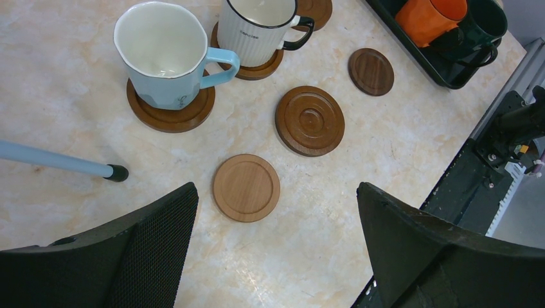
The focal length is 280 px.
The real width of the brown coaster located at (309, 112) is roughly 10.8 cm.
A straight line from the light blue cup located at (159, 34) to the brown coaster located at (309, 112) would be 22.4 cm long.
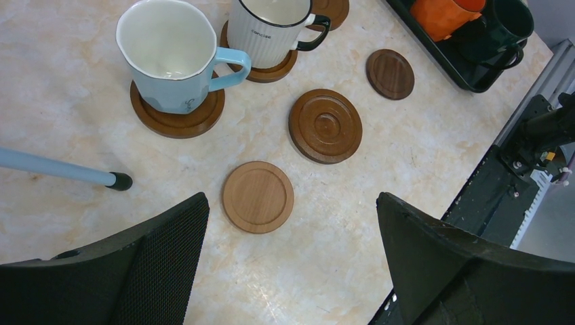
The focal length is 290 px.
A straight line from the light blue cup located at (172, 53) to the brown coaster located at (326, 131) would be 21.7 cm long.
